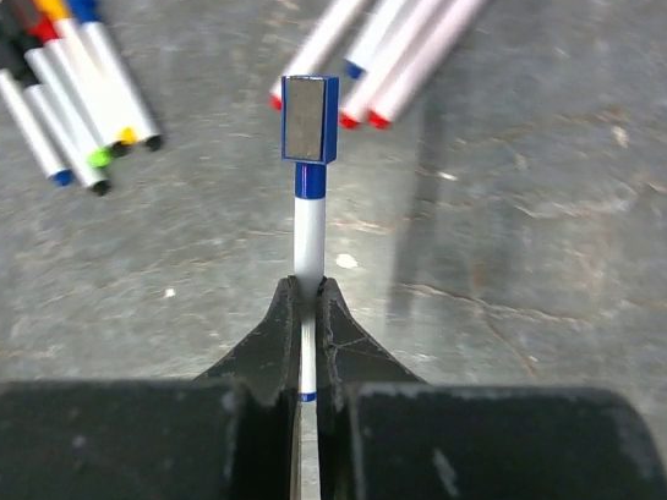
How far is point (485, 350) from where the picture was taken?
191 millimetres

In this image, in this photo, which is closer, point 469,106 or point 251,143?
point 469,106

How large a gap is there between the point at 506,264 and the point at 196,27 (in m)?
0.17

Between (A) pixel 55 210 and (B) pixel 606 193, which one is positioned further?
(A) pixel 55 210

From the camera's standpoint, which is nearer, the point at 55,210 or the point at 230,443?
the point at 230,443

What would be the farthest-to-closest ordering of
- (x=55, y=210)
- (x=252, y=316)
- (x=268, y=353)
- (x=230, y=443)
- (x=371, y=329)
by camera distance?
(x=55, y=210) → (x=252, y=316) → (x=371, y=329) → (x=268, y=353) → (x=230, y=443)

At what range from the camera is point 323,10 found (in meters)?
0.20

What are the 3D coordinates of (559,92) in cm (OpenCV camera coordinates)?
(8.0, -5.6, 17.0)

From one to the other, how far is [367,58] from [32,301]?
0.24m

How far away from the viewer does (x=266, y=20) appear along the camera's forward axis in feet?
0.67

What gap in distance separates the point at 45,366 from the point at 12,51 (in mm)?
181

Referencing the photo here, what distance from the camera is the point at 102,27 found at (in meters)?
0.23

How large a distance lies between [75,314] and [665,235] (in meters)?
0.28

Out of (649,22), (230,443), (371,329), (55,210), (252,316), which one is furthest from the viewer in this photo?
(55,210)

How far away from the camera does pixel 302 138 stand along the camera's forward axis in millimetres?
126

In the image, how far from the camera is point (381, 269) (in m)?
0.20

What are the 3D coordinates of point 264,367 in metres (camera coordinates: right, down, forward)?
(-0.012, 0.020, 0.082)

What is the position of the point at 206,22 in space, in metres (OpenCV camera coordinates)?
(-0.059, -0.105, 0.216)

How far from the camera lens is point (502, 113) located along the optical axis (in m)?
0.18

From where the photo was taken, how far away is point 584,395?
3.5 centimetres

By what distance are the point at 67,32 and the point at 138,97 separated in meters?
0.05

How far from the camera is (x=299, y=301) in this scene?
0.12 m

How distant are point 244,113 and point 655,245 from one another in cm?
17.0
